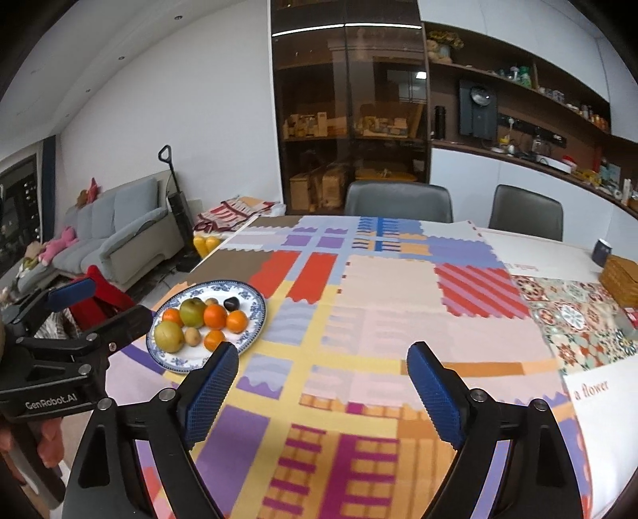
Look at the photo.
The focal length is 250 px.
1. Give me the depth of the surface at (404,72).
0.980m
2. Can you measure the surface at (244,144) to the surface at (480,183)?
1.600m
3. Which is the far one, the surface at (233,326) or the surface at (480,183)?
the surface at (480,183)
